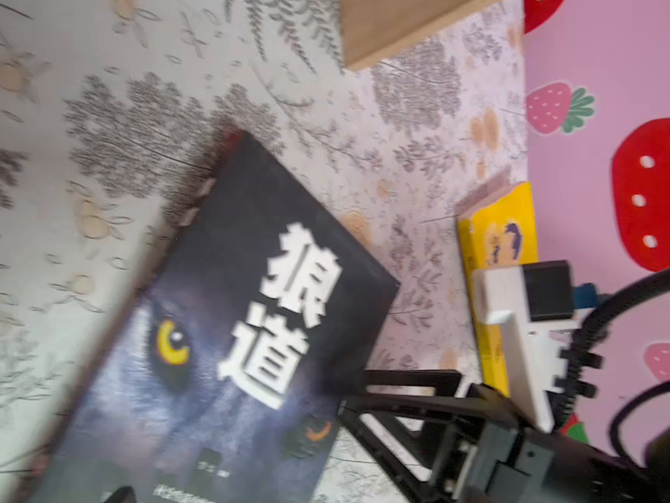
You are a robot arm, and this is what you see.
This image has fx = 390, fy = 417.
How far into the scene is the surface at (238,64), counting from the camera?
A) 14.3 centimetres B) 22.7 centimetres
B

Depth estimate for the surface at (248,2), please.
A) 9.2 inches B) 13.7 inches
A

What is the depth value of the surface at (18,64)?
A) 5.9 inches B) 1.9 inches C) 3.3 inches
A

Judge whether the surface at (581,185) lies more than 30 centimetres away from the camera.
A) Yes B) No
A

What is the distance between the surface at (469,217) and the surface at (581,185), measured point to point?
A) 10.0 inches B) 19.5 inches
A

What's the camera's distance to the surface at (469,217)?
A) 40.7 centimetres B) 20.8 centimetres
A

